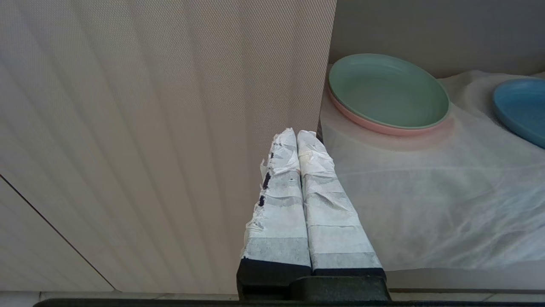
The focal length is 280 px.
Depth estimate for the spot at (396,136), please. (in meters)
0.457 m
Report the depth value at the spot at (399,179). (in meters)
0.410 m
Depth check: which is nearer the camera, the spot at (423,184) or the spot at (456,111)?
The spot at (423,184)
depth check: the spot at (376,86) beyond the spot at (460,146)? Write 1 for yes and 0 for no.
1
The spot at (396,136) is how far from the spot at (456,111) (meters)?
0.133 m
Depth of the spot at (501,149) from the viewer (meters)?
0.431 m
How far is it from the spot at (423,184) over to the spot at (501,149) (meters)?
0.147 m
